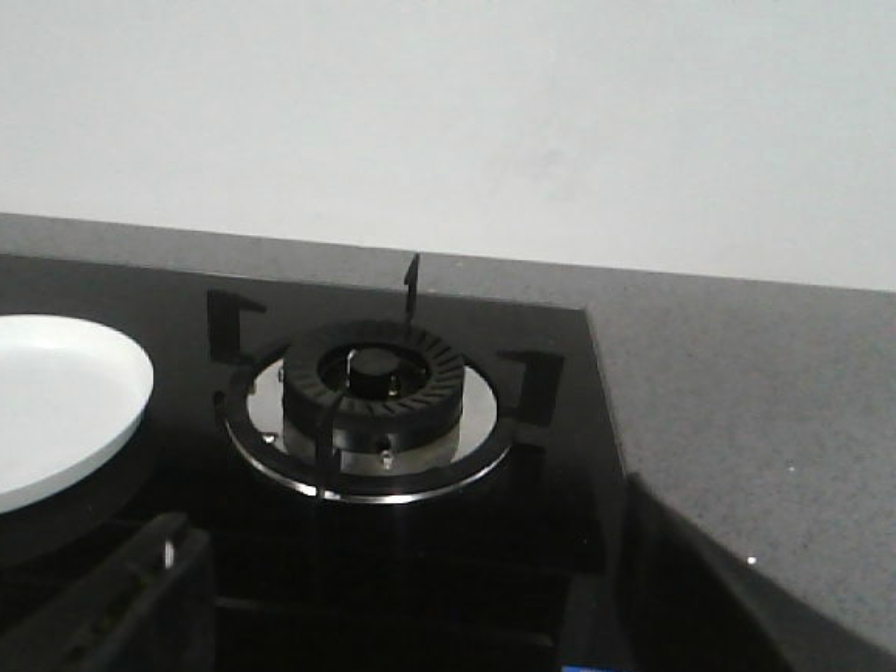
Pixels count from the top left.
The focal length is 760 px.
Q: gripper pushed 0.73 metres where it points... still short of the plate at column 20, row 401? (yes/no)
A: no
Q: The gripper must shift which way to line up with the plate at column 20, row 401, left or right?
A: Left, that's it.
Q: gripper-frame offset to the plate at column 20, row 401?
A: The gripper should go 0.224 metres to the left, 0.112 metres down and 0.309 metres forward.
